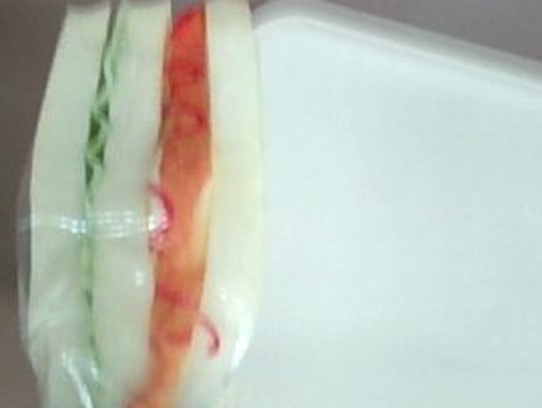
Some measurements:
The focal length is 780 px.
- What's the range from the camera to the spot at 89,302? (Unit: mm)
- 143mm.
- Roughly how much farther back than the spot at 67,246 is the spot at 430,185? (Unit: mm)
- 289mm.
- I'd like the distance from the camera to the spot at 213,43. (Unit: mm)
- 161mm.
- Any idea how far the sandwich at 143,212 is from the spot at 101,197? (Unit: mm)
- 8mm.
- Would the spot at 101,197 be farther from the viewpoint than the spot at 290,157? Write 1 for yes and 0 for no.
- 0
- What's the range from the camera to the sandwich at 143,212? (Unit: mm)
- 145mm.
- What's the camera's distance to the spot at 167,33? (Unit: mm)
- 161mm.
